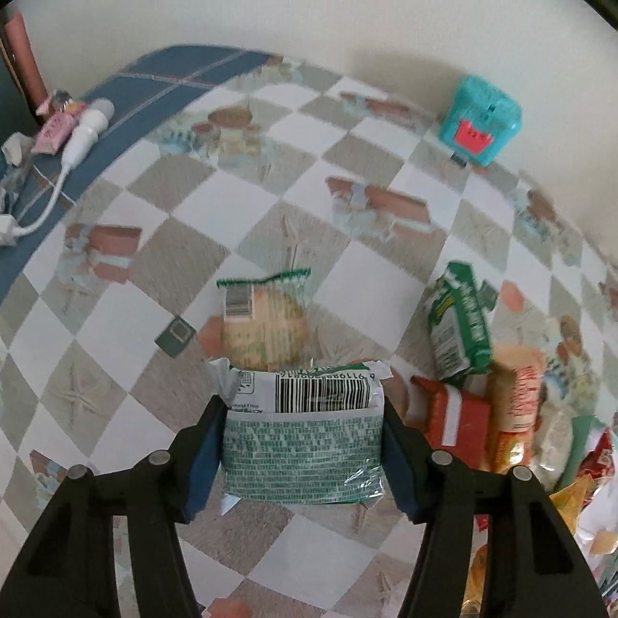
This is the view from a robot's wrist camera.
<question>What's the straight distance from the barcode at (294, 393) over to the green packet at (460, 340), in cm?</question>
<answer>I'd say 11.0 cm.</answer>
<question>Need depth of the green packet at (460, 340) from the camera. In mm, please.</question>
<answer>150 mm, roughly.</answer>
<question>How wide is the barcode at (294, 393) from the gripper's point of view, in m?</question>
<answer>It's about 0.012 m across.</answer>
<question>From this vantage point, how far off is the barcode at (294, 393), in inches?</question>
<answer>Looks like 3.9 in.</answer>
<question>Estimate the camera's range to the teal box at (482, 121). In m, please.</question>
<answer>Roughly 0.201 m.</answer>
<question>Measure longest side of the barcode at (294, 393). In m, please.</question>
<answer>0.033 m end to end.</answer>
